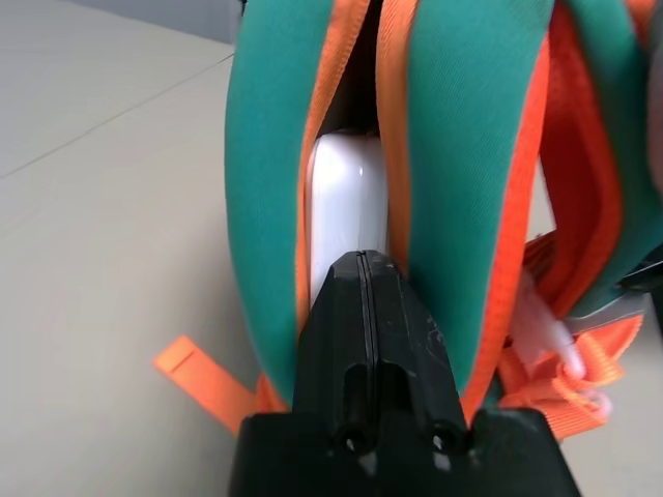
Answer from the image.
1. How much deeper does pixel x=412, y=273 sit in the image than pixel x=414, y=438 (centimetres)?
5.2 centimeters
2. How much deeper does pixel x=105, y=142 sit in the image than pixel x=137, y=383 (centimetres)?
17.2 centimeters
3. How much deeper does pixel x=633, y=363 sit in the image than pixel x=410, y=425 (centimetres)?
23.1 centimeters
